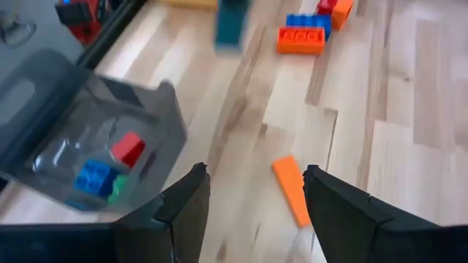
Query: Does the right side of the frame lie nearer to the red block at pixel (127, 149) than the left side does?
a. yes b. no
Result: b
Query: Swiping on a touchscreen showing this image from the orange block at pixel (288, 175) straight over to the red block at pixel (127, 149), would the swipe go left or right?
a. left b. right
Result: a
Query: Would an arrow drawn from the gripper pointing away from the orange block at pixel (288, 175) aim to the right or left?
a. left b. right
Result: a
